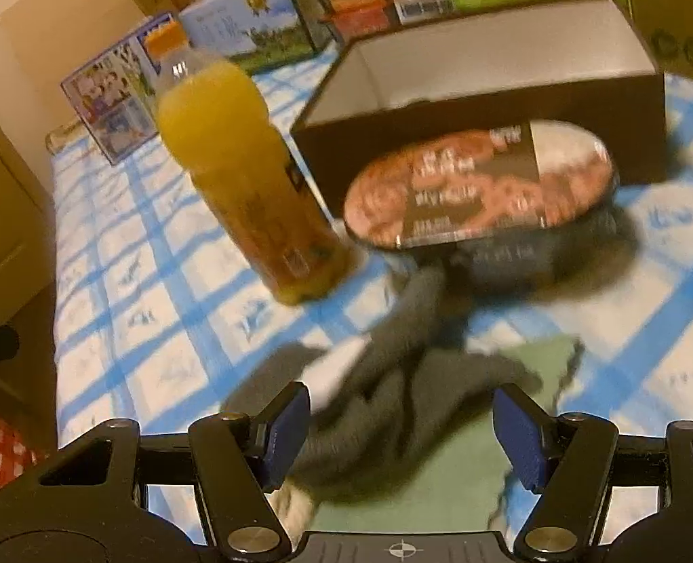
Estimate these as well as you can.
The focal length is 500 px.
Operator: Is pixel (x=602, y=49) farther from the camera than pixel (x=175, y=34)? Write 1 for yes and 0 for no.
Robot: 1
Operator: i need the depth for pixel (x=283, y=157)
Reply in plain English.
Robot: Pixel (x=283, y=157) sits about 16.1 in away.
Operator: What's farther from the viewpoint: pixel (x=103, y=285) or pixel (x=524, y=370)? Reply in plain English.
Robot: Looks like pixel (x=103, y=285).
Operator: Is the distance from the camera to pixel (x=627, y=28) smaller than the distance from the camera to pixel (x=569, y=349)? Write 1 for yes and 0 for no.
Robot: 0
